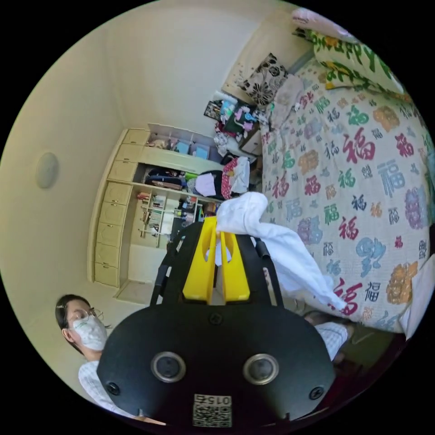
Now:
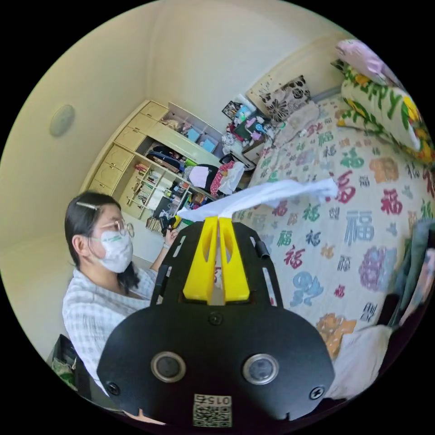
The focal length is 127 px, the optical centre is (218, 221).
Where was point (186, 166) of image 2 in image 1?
[187, 180]
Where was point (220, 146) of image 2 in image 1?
[213, 150]
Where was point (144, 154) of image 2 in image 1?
[142, 182]
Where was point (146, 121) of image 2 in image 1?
[132, 149]
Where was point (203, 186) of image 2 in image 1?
[214, 193]
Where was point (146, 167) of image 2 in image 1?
[147, 194]
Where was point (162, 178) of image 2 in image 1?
[168, 200]
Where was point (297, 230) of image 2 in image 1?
[340, 201]
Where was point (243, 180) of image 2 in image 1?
[251, 174]
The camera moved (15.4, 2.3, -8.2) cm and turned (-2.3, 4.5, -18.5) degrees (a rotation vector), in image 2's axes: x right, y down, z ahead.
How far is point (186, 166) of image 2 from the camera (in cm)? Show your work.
Same point in image 1: (187, 180)
Lens distortion: small
Without the rotation = (187, 180) rotated by (2.3, -4.5, 18.5) degrees = (192, 164)
Shift in x = 192 - 186 = 6 px, too small to triangulate
Depth ≈ 236.6 cm
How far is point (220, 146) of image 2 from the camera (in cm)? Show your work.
Same point in image 1: (213, 150)
Lens distortion: too large to triangulate
Depth ≈ 253.7 cm
